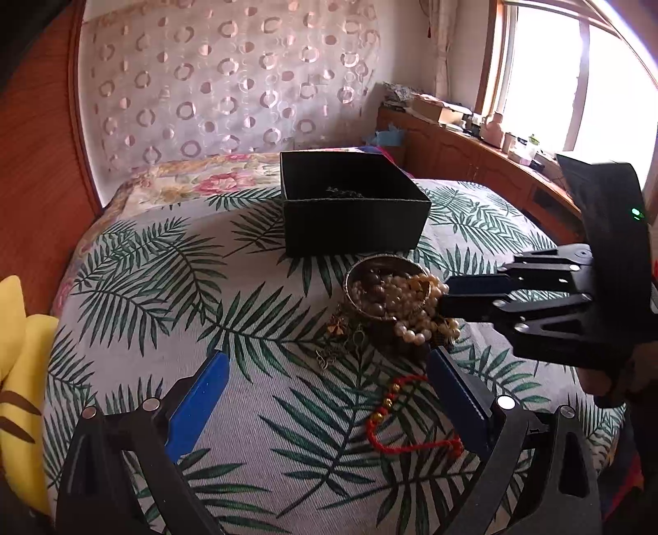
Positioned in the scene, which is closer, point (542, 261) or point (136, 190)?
point (542, 261)

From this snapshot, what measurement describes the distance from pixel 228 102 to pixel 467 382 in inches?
81.05

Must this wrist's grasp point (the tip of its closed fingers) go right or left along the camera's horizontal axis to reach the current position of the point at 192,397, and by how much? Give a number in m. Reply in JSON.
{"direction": "left", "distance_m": 0.048}

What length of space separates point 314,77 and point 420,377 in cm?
211.7

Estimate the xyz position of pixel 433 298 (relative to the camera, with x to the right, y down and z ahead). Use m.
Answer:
(0.073, 0.013, 0.167)

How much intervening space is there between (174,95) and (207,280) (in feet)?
6.36

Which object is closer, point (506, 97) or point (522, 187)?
point (522, 187)

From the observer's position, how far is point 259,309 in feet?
0.59

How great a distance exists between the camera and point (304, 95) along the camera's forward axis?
1.59 m

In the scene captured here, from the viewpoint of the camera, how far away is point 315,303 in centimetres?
18.8

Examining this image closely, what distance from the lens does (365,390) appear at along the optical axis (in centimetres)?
14.3

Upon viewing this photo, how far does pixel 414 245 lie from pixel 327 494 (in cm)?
21.9

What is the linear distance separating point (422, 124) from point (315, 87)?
86.9cm

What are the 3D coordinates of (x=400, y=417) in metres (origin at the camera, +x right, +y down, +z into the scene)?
(0.043, 0.082, 0.131)

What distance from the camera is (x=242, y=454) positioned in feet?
0.35

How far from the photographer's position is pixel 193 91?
4.079ft

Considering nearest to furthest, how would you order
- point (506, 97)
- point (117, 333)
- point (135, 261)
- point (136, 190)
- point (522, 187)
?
point (117, 333)
point (135, 261)
point (136, 190)
point (522, 187)
point (506, 97)

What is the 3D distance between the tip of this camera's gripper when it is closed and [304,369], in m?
0.03

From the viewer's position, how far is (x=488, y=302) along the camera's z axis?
0.14 meters

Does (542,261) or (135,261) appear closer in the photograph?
(542,261)

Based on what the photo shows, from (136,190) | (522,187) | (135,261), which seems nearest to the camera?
(135,261)

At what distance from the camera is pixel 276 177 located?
3.337ft

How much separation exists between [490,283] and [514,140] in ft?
5.31

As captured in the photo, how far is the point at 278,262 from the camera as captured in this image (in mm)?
216

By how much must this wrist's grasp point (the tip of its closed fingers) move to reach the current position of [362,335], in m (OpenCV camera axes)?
(0.024, 0.002, 0.037)

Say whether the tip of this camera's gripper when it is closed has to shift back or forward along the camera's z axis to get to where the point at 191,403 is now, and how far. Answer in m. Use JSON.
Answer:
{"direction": "back", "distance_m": 0.059}

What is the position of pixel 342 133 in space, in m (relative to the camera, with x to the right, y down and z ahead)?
(0.122, -1.244, 1.902)
